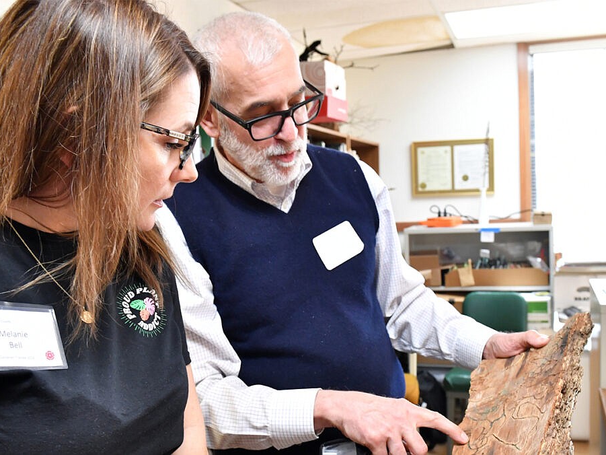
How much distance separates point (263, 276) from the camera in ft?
4.80

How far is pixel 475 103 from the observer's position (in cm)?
569

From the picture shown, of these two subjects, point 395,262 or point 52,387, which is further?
point 395,262

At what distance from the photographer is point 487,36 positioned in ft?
17.4

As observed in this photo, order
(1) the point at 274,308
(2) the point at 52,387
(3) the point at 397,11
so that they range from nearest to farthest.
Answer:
(2) the point at 52,387 → (1) the point at 274,308 → (3) the point at 397,11

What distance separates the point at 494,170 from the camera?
5678 millimetres

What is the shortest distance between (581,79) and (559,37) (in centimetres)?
41

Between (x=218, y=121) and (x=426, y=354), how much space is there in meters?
0.79

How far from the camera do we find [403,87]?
231 inches

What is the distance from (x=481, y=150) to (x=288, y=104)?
14.7ft

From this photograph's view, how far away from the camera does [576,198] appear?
5542 millimetres

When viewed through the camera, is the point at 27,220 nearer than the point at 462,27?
Yes

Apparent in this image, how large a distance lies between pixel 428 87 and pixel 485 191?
114cm

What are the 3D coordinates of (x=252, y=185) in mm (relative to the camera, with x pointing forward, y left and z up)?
(1535, 121, 101)

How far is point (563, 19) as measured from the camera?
4896 millimetres

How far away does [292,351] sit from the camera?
1440mm

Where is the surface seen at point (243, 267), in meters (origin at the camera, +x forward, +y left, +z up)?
(1.46, 0.14, -0.09)

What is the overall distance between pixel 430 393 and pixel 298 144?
2950 millimetres

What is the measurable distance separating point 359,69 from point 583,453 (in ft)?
12.5

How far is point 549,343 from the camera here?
1.32 m

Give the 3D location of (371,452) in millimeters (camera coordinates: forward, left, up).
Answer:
(1113, -119, -390)

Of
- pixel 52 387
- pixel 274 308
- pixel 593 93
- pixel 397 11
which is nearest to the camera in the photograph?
pixel 52 387

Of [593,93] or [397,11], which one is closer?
[397,11]
